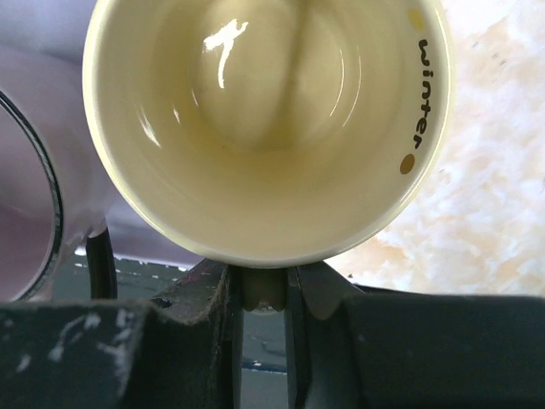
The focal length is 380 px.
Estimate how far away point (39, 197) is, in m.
0.183
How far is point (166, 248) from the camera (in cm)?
20.4
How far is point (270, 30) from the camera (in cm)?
15.0
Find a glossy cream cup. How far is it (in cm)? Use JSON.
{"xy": [268, 93], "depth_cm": 15.8}
